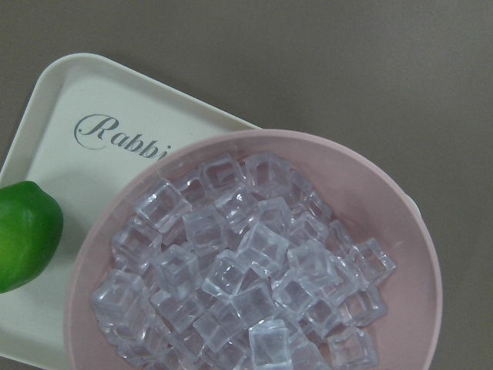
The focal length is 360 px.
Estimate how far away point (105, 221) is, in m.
0.171
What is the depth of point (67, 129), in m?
0.256
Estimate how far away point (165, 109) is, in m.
0.264
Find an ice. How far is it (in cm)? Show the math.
Location: (351, 348)
Opposite edges: (330, 354), (372, 344)
Size in the image = √((372 − 330)² + (354 − 344)²) = 43 px
Real size ≈ 2.8 cm
Distance from the camera = focal length × real size / size in the image = 360 × 2.8 / 43 = 23.4 cm
